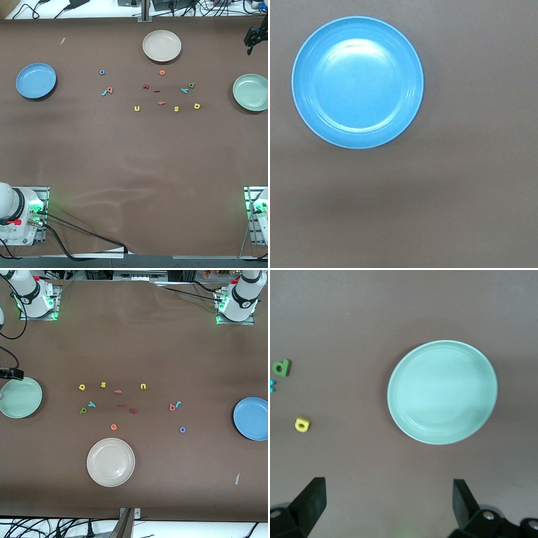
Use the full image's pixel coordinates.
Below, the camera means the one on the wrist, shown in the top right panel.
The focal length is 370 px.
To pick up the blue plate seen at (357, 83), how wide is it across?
19.9 cm
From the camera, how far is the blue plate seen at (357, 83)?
56.6 cm
